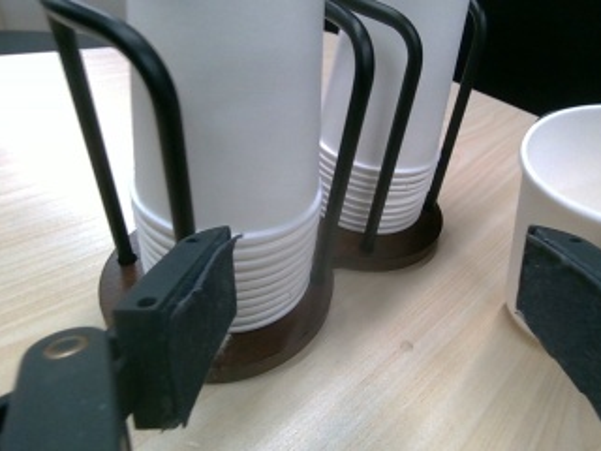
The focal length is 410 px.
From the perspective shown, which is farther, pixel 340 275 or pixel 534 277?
pixel 340 275

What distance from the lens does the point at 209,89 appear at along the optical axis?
115 millimetres

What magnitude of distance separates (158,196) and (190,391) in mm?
80

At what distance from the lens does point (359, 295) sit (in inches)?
8.38

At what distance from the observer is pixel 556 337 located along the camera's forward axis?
0.078 m

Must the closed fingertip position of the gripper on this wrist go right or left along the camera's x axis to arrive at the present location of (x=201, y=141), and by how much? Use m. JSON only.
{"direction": "left", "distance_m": 0.048}

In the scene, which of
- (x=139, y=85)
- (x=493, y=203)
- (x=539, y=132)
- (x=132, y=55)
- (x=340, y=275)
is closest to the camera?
(x=132, y=55)

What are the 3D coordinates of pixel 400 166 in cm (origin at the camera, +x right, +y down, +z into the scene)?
(5.3, -3.1, 20.8)

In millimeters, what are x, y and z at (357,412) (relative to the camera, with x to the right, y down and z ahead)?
(24, 76, 163)

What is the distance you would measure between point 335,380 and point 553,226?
106 mm

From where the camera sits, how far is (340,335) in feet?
0.630

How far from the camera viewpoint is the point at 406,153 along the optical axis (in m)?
0.205

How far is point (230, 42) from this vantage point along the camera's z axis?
109mm

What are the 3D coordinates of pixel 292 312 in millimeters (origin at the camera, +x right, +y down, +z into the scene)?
(-3, 40, 186)

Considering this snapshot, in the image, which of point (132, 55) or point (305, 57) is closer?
point (132, 55)

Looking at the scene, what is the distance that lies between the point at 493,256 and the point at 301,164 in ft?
0.544

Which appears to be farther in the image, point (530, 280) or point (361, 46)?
point (361, 46)

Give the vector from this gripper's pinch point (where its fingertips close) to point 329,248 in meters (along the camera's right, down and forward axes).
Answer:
(-0.006, 0.003, 0.076)

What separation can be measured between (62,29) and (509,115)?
1.484 feet

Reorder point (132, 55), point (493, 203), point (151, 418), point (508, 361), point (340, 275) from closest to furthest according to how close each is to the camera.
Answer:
point (151, 418)
point (132, 55)
point (508, 361)
point (340, 275)
point (493, 203)

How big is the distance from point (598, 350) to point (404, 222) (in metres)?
0.170

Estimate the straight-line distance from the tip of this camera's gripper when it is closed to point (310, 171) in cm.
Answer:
5.0

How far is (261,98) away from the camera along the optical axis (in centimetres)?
12.0

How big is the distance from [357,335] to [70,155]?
22.8cm

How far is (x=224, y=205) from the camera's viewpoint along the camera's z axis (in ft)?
0.445

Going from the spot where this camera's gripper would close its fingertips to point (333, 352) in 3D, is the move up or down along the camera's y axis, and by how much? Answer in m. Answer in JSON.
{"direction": "down", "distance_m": 0.050}

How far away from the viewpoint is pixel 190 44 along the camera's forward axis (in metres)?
0.109
